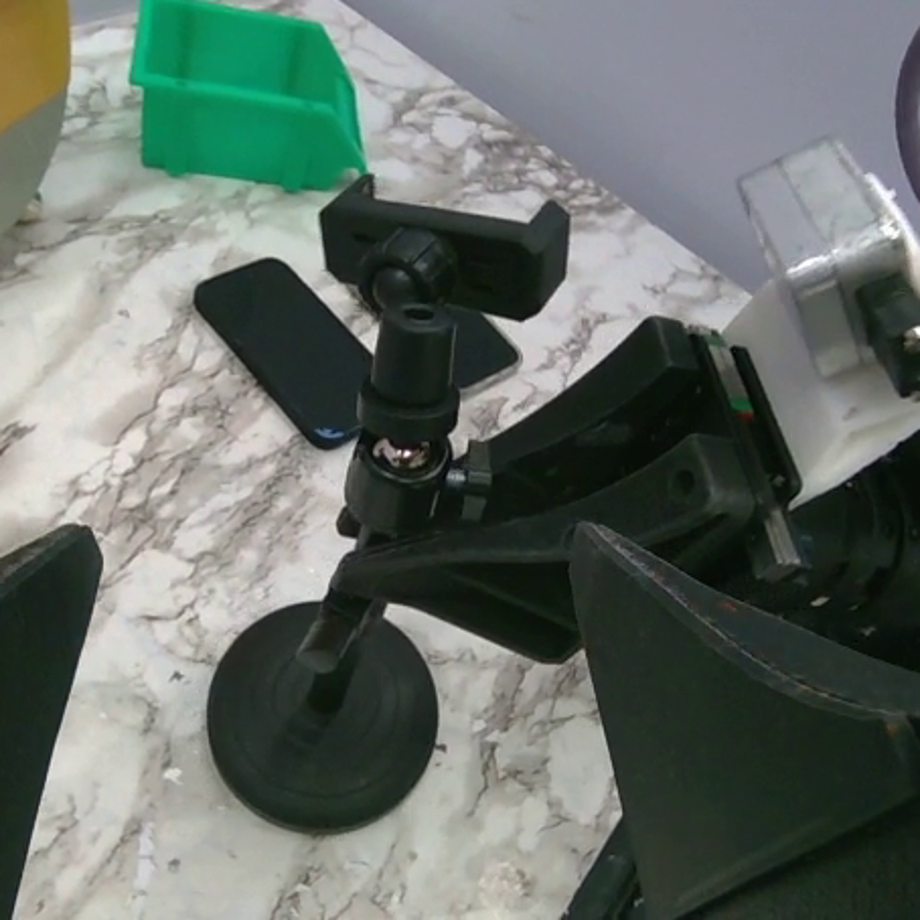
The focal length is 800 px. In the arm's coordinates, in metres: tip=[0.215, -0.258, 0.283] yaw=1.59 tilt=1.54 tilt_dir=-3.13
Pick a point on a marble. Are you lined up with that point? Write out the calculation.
Marble: pixel (53, 392)
Spot straight below the gripper: (207, 846)
Gap right in the image ~ -0.121 m
Gap up in the image ~ 0.236 m
Image right, in the arm's axes = (cos(yaw), sin(yaw)) = (cos(1.59), sin(1.59)) = (-0.019, 1.000)
Image up, in the arm's axes = (-sin(yaw), cos(yaw)) = (-1.000, -0.019)
Move = gap right * image right + gap up * image up = -0.121 * (-0.019, 1.000) + 0.236 * (-1.000, -0.019) = (-0.234, -0.125) m
Goal = tip + move = (0.215, -0.258) + (-0.234, -0.125) = (-0.019, -0.383) m
Length of the move = sqrt((-0.234)**2 + (-0.125)**2) = 0.265 m
Lined up (within 0.02 m)? 0.265 >= 0.02, so no
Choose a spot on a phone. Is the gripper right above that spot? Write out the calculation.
Phone: pixel (311, 363)
Spot straight below the gripper: (207, 846)
Gap right in the image ~ 0.029 m
Gap up in the image ~ 0.282 m
Image right, in the arm's axes = (cos(yaw), sin(yaw)) = (cos(1.59), sin(1.59)) = (-0.019, 1.000)
Image up, in the arm's axes = (-sin(yaw), cos(yaw)) = (-1.000, -0.019)
Move = gap right * image right + gap up * image up = 0.029 * (-0.019, 1.000) + 0.282 * (-1.000, -0.019) = (-0.283, 0.024) m
Goal = tip + move = (0.215, -0.258) + (-0.283, 0.024) = (-0.068, -0.234) m
Length of the move = sqrt((-0.283)**2 + 0.024**2) = 0.284 m
Lined up (within 0.02 m)? 0.284 >= 0.02, so no
